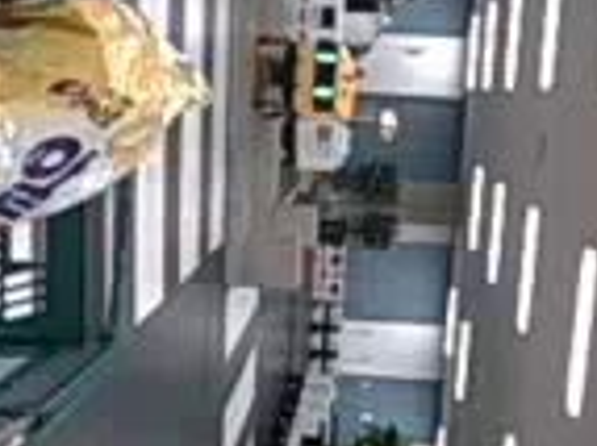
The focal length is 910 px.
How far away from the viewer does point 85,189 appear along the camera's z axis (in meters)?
0.43

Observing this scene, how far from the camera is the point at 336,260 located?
408.54 inches

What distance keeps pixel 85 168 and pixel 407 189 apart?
9.74 metres

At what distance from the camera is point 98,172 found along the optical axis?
428mm

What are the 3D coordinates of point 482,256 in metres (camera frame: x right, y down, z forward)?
(1.828, 0.339, 8.950)

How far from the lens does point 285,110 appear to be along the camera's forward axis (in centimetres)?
723.8

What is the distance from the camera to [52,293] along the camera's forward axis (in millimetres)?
512

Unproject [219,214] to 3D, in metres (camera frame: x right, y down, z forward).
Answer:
(-0.537, -0.050, 6.244)

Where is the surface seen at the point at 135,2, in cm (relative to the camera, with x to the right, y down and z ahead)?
(-67.6, -92.0, 386.7)

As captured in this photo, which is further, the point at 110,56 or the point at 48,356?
the point at 48,356

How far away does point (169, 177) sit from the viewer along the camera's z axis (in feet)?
15.33

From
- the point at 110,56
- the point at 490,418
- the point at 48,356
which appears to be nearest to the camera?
the point at 110,56

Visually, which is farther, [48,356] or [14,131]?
[48,356]

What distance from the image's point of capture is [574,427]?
6.48 metres

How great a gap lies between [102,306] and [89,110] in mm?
166

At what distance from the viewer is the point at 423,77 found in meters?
9.92

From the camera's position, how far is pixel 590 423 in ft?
20.01

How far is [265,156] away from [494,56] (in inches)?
107.35

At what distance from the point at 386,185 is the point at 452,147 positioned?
2.748 ft

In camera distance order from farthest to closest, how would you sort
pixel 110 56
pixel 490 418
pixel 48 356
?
1. pixel 490 418
2. pixel 48 356
3. pixel 110 56

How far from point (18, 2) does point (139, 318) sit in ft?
13.10

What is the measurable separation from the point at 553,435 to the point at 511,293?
2.21 m
